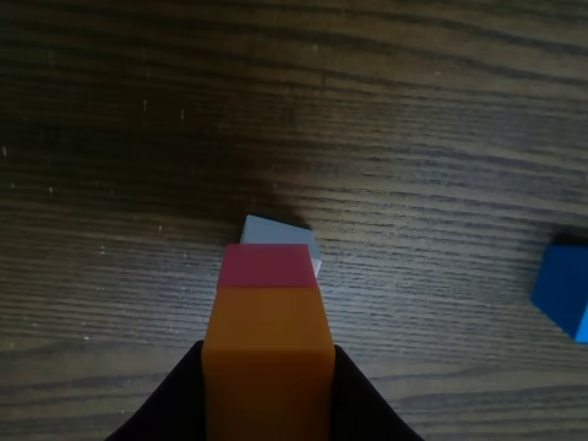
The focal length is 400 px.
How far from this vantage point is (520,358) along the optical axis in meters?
0.178

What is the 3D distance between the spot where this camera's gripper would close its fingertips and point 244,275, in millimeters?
24

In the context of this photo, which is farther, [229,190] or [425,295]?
[425,295]

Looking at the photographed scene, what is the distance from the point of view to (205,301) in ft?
0.521

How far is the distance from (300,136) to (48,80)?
0.289 feet

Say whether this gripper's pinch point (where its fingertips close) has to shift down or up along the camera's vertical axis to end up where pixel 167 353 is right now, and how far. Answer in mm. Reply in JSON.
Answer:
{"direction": "down", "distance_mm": 21}

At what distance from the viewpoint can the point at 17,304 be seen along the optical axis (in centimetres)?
15.4

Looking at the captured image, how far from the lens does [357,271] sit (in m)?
0.159

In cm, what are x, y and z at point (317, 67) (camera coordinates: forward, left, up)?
(13.3, -0.8, 5.1)

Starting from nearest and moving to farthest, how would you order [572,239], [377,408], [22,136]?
[377,408] < [22,136] < [572,239]

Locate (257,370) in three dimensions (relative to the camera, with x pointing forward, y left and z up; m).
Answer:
(0.077, 0.007, -0.029)

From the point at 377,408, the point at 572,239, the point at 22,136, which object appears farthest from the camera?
the point at 572,239

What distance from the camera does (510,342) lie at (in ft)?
0.575

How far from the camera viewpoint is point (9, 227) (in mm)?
143

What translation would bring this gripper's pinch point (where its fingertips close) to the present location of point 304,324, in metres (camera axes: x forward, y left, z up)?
(-0.011, -0.009, 0.014)

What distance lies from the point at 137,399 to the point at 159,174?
0.346 feet

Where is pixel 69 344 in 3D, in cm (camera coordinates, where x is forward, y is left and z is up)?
(16.2, 9.6, -5.3)

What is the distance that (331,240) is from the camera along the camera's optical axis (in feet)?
0.504

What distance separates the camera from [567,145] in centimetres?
14.8

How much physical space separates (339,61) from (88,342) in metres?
0.149

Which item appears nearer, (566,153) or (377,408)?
(377,408)

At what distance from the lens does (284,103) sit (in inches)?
5.35

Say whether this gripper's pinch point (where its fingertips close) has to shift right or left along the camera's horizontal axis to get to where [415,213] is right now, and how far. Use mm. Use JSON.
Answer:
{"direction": "right", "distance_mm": 53}

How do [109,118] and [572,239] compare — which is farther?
[572,239]

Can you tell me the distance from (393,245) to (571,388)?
0.367 feet

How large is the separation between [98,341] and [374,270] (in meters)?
0.119

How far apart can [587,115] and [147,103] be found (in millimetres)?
152
